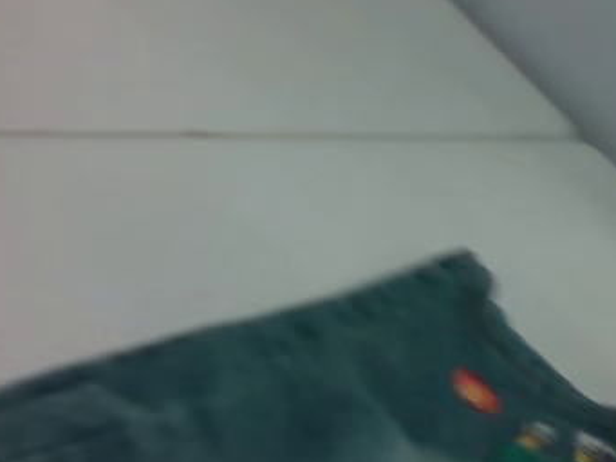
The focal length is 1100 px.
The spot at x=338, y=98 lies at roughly 75.1cm from the camera.
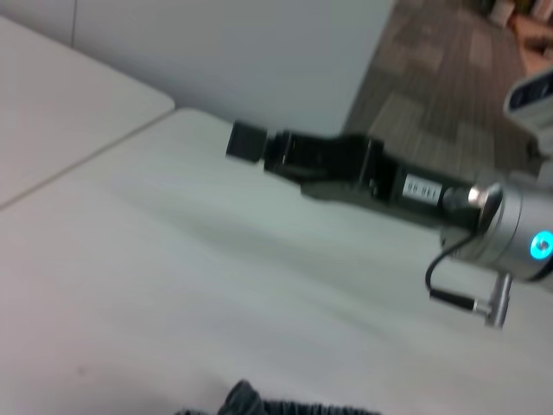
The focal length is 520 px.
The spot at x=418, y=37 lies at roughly 441.1cm from the camera.
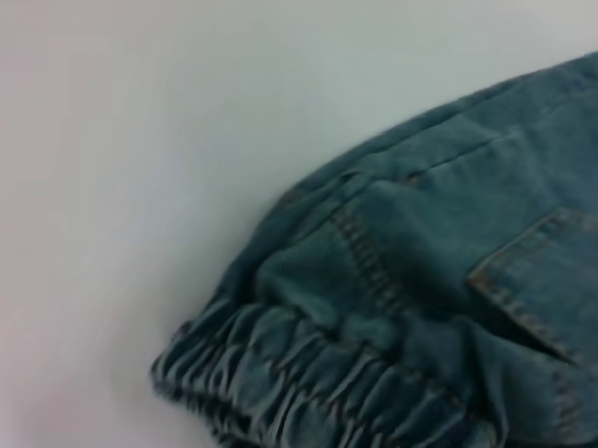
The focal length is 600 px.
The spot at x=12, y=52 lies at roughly 29.7cm from the camera.
